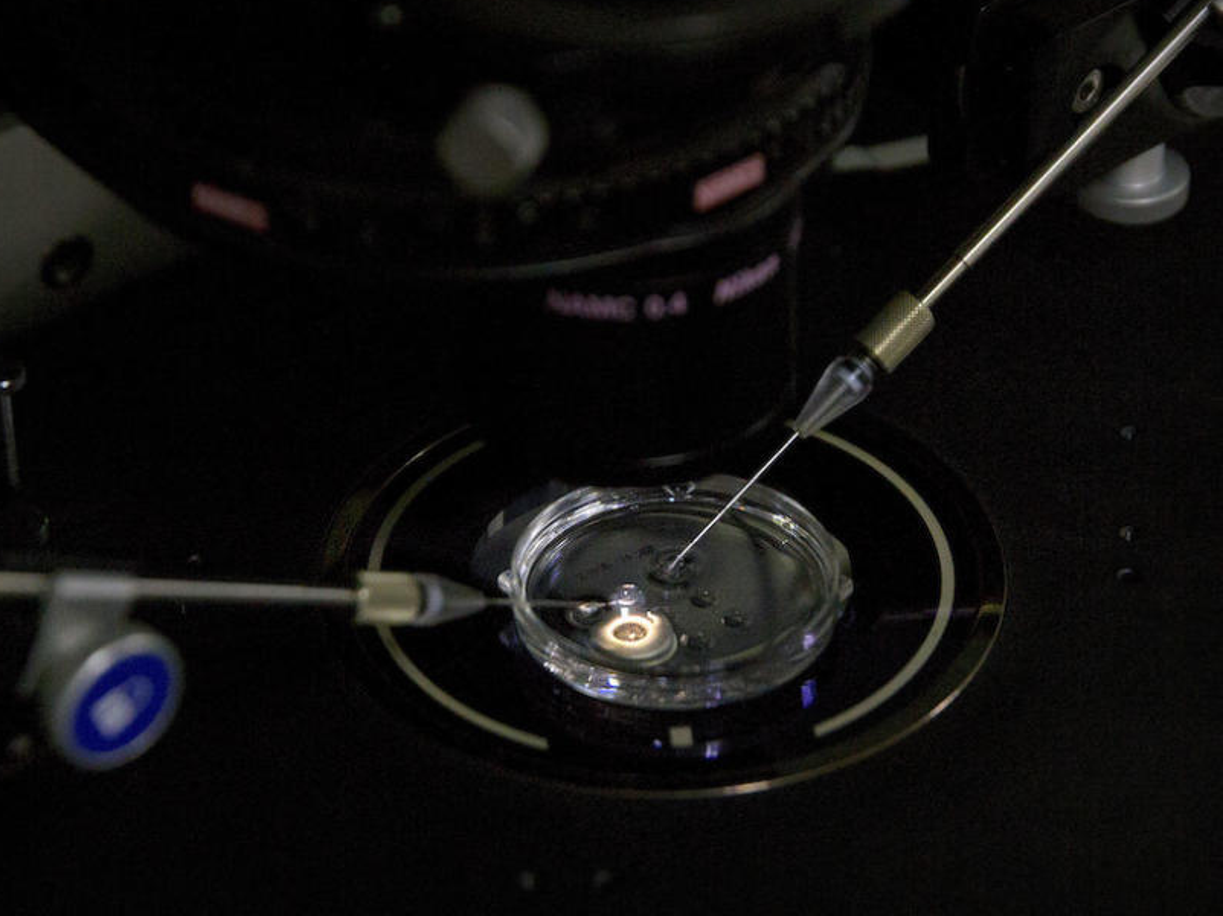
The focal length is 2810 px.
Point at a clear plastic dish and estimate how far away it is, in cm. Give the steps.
Location: (683, 610)
Endpoints: (507, 592), (851, 592)
Apparent size = 851 - 507 = 344 px
Physical size ≈ 5.5 cm
Depth = focal length × physical size / apparent size = 2810 × 5.5 / 344 = 44.9 cm
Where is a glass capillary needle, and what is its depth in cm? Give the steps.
Location: (728, 506)
Endpoints: (665, 572), (798, 432)
Apparent size = √((798 - 665)² + (572 - 432)²) = 193 px
Physical size ≈ 3.1 cm
Depth = focal length × physical size / apparent size = 2810 × 3.1 / 193 = 45.1 cm
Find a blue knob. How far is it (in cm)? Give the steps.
Location: (113, 698)
Endpoints: (57, 750), (171, 645)
Apparent size = √((171 - 57)² + (750 - 645)²) = 155 px
Physical size ≈ 2.1 cm
Depth = focal length × physical size / apparent size = 2810 × 2.1 / 155 = 38.1 cm
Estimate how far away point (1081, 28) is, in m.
0.47
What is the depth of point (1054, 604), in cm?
44.2
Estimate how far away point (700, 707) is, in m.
0.43
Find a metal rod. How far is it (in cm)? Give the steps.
Location: (243, 592)
Endpoints: (136, 587), (357, 598)
Apparent size = √((357 - 136)² + (598 - 587)²) = 221 px
Physical size ≈ 3.1 cm
Depth = focal length × physical size / apparent size = 2810 × 3.1 / 221 = 39.4 cm
